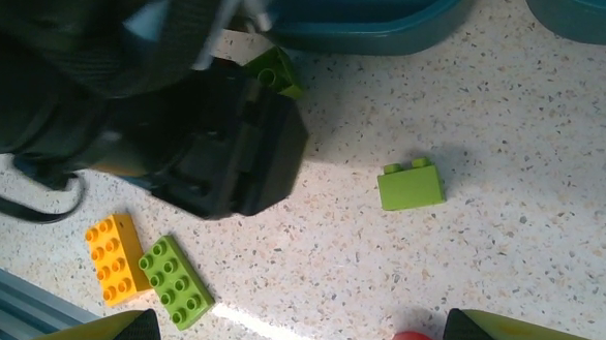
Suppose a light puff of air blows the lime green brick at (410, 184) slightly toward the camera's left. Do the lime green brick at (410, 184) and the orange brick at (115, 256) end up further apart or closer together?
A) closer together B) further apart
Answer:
A) closer together
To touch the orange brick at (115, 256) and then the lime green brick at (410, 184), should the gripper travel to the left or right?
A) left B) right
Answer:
B) right
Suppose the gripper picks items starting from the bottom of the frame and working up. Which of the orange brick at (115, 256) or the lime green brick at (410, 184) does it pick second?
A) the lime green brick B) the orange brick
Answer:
A) the lime green brick
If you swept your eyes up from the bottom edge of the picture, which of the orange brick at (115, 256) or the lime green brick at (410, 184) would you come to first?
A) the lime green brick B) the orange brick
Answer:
B) the orange brick
